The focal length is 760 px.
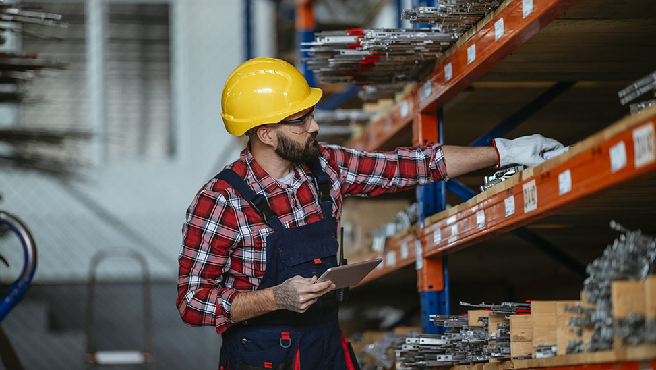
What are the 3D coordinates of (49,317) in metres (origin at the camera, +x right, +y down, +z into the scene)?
(-3.35, 1.59, 9.11)

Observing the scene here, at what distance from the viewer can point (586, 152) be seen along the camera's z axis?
2.20 m

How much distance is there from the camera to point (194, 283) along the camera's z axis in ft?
10.6

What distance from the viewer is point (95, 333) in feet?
29.7

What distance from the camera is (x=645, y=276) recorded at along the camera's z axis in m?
2.07

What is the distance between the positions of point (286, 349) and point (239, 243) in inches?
19.6

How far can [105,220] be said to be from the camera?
974 cm

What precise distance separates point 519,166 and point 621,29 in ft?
2.19

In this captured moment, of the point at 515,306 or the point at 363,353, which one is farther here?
the point at 363,353

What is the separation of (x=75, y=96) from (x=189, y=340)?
144 inches

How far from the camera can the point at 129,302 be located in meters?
9.46

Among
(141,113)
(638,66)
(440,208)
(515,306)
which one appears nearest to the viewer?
(515,306)

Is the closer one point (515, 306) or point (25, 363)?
point (515, 306)

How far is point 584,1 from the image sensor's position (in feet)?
8.17

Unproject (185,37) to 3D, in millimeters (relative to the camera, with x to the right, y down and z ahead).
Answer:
(-1964, -2034, 10452)

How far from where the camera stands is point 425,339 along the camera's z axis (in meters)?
3.53

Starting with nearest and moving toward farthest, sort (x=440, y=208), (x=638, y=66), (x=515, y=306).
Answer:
(x=515, y=306), (x=638, y=66), (x=440, y=208)

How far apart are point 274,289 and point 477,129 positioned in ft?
7.94

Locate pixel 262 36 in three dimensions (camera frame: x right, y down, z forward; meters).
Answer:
(-0.92, -2.09, 10.67)

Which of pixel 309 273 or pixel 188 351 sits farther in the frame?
pixel 188 351

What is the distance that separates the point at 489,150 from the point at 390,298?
4019mm

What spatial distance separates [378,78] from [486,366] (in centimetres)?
174

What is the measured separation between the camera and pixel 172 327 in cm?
947
